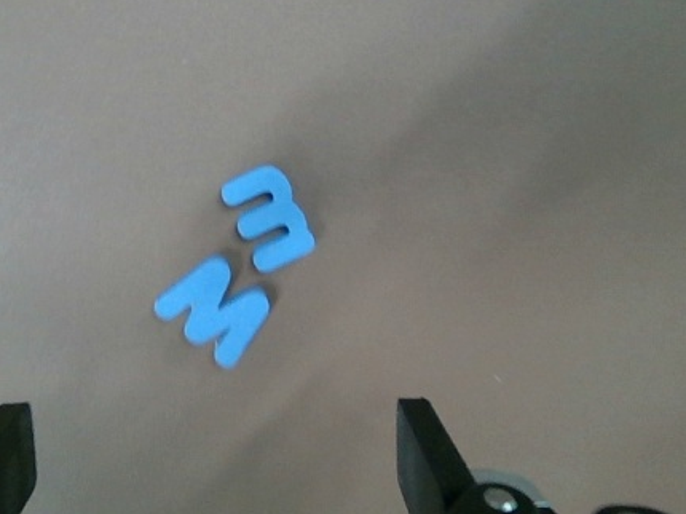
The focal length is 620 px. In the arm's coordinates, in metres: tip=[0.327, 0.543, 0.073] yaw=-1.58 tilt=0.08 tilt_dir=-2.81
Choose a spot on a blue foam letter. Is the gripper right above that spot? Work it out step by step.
Blue foam letter: pixel (230, 321)
Spot straight below the gripper: (221, 310)
Error right in the image ≈ 0.003 m
Error up in the image ≈ -0.005 m
Image right, in the arm's axes = (cos(yaw), sin(yaw)) = (cos(-1.58), sin(-1.58)) = (-0.009, -1.000)
Image up, in the arm's axes = (-sin(yaw), cos(yaw)) = (1.000, -0.009)
Move = error right · image right + error up · image up = 0.003 · (-0.009, -1.000) + (-0.005) · (1.000, -0.009) = (-0.005, -0.003) m
Goal = tip + move = (0.327, 0.543) + (-0.005, -0.003) = (0.322, 0.540) m
Distance to move = √((-0.005)² + (-0.003)²) = 0.006 m
Lined up (within 0.02 m)? 0.006 < 0.02, so yes
